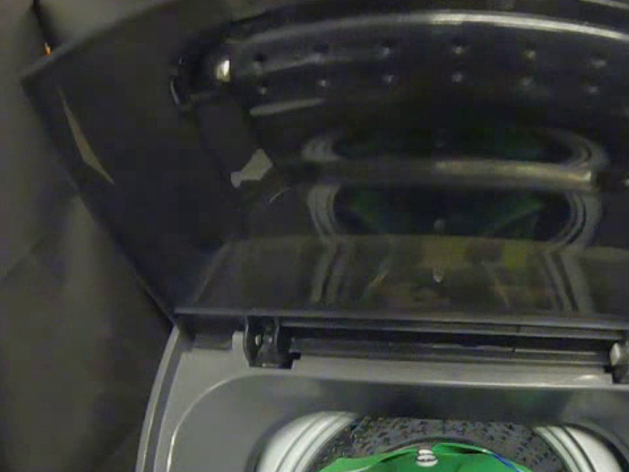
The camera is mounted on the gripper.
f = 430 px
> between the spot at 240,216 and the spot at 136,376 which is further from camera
The spot at 136,376.
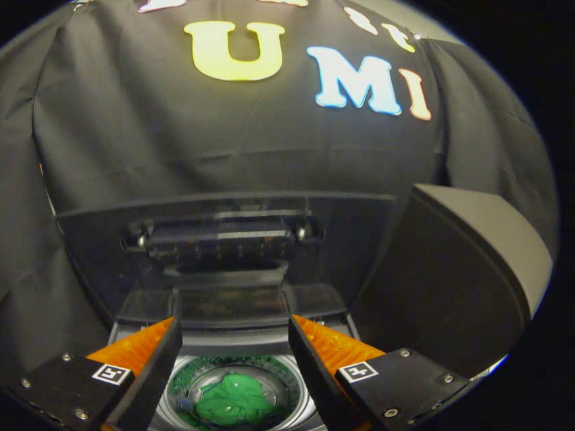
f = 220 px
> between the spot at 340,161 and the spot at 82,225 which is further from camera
The spot at 340,161.
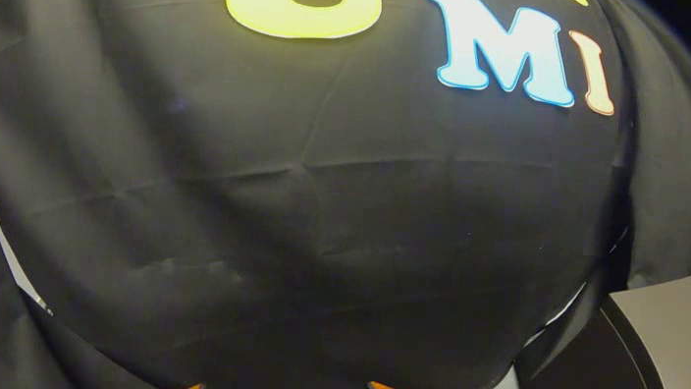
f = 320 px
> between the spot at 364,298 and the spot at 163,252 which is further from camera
The spot at 364,298.
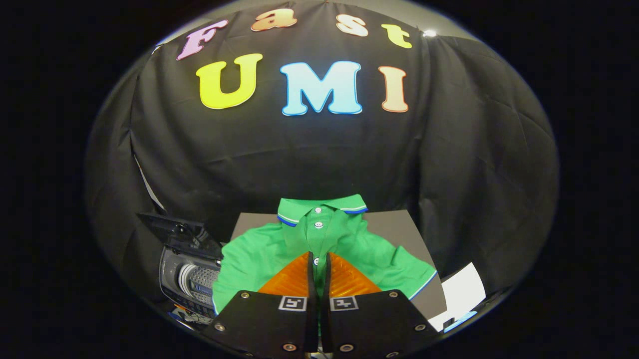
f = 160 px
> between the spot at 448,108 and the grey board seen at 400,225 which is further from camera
The spot at 448,108.
